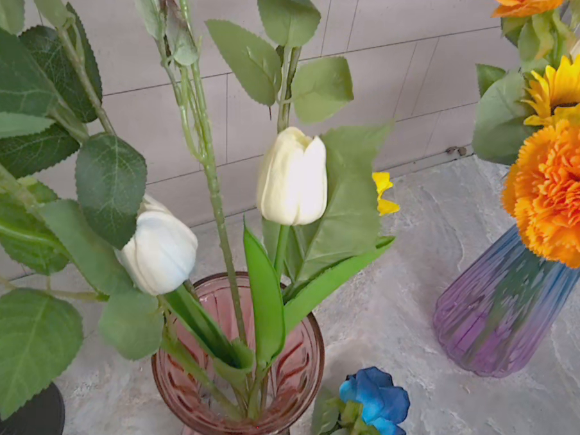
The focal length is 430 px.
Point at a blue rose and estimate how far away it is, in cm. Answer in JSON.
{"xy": [369, 388], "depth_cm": 39.8}
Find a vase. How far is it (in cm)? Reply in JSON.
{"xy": [498, 308], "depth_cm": 41.4}
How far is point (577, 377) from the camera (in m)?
0.48
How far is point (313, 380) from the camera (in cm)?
23.7
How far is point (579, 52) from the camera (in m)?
0.32
